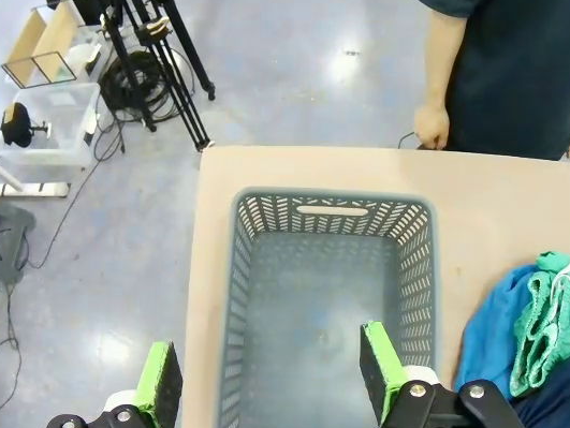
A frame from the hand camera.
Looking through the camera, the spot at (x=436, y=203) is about 54.1 cm away.
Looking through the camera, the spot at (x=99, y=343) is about 130.3 cm away.
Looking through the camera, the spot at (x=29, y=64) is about 143.7 cm away.
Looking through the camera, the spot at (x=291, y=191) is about 41.5 cm away.
